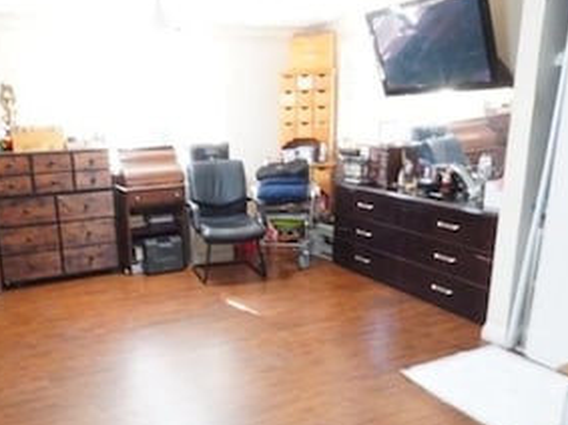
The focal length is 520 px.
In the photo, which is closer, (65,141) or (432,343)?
(432,343)

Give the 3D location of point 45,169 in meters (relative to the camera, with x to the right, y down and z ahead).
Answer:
(-1.96, -0.35, 4.06)

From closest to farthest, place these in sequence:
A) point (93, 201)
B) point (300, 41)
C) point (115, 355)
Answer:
point (115, 355)
point (93, 201)
point (300, 41)

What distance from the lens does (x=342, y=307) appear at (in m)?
3.76

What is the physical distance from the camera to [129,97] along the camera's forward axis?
487 centimetres

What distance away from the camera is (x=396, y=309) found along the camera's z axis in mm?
3744

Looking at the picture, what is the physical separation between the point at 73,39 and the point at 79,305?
7.91ft

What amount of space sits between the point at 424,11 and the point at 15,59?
3.28m

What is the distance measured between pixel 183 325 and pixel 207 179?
153 cm

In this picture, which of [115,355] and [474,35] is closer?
[115,355]

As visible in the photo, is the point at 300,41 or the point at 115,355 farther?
the point at 300,41

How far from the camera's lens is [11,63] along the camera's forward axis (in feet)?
14.1

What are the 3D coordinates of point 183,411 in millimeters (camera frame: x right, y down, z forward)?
(-486, 954, 2367)

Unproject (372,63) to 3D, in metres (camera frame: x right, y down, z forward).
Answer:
(0.74, -1.31, 4.95)

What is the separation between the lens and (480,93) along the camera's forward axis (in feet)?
13.1

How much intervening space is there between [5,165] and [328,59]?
313cm

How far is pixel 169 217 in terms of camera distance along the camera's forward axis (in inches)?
184

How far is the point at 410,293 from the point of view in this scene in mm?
4016

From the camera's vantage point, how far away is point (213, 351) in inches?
119

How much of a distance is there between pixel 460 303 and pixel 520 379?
2.81 feet

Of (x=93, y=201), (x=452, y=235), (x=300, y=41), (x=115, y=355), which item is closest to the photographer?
(x=115, y=355)

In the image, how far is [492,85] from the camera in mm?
3806

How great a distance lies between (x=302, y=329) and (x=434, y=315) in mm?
936
